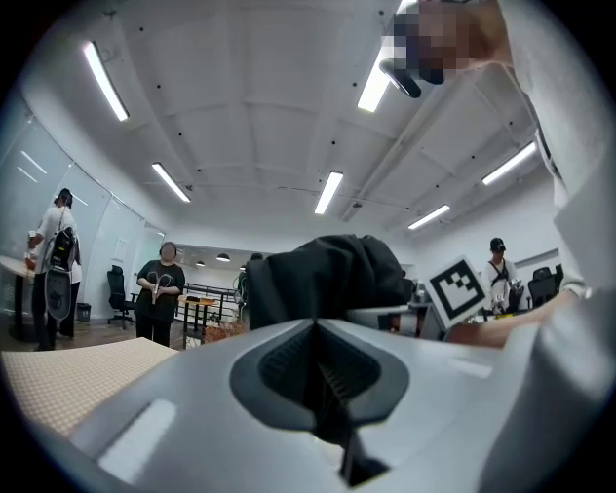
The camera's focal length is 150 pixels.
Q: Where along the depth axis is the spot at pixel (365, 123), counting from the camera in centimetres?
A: 176
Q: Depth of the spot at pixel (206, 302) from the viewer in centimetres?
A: 249
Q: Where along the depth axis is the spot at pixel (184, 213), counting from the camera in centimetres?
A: 358
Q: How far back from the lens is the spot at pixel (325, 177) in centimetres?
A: 306
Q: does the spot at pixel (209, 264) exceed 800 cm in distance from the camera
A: no
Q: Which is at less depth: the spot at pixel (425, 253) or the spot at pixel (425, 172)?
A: spot at pixel (425, 172)
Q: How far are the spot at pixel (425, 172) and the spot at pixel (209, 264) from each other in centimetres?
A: 680
